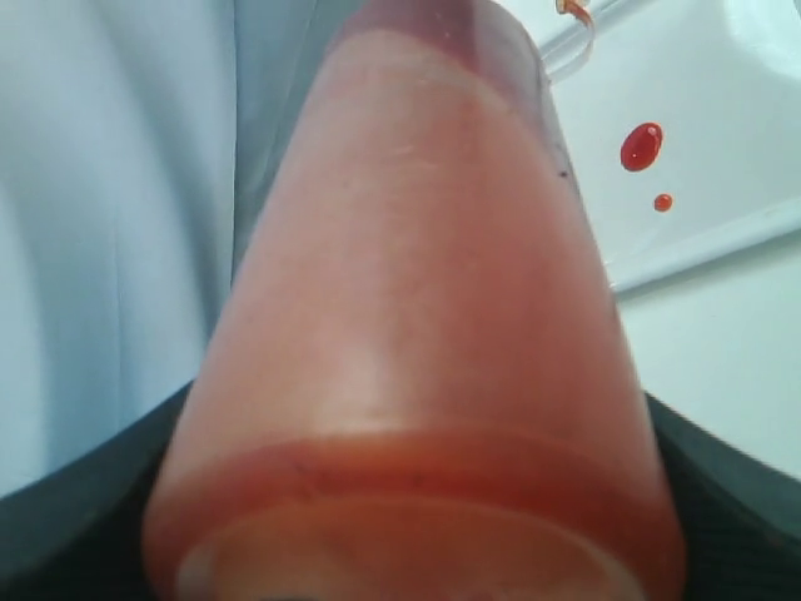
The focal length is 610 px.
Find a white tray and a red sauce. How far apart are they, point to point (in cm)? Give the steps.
White tray: at (707, 69), depth ≈ 37.5 cm
Red sauce: at (641, 147), depth ≈ 39.7 cm
Gap across the image ≈ 5.2 cm
Depth gap = 39.7 − 37.5 = 2.2 cm
Straight-line distance = √(gap across the image² + depth gap²) = √(5.2² + 2.2²) = 5.6 cm
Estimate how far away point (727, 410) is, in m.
0.329
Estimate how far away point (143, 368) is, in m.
1.048
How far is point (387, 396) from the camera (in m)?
0.070
